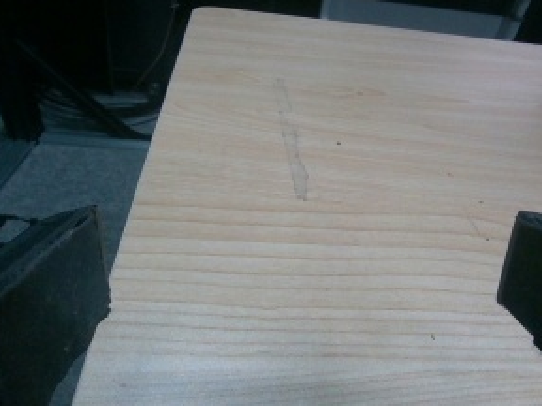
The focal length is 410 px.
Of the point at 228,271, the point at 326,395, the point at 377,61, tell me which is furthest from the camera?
the point at 377,61

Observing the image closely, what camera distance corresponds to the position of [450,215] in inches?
10.82

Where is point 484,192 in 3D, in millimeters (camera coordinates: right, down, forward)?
(155, -7, 297)

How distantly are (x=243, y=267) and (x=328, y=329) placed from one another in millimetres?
55

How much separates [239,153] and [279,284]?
11.5 cm

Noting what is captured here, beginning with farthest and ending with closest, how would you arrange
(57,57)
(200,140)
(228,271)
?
(57,57), (200,140), (228,271)

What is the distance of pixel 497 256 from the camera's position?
9.93 inches

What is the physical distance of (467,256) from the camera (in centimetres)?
24.9

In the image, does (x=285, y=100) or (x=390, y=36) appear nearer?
(x=285, y=100)

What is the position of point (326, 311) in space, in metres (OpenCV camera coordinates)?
(0.028, 0.055, 0.207)

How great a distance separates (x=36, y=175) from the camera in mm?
1067

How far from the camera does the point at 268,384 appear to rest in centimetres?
17.5

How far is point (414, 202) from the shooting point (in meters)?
0.28

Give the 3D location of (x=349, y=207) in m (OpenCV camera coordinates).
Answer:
(0.051, 0.003, 0.267)

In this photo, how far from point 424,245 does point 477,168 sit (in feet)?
0.36

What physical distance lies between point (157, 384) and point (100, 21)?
1.40 meters

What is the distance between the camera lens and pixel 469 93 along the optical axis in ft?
1.36

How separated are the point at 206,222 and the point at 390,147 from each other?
167 millimetres

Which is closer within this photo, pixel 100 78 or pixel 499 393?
pixel 499 393

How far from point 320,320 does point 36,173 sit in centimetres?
109.8

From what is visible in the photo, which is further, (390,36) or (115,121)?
(115,121)

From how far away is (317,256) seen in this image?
0.23 metres

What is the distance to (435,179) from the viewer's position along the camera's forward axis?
0.991 feet
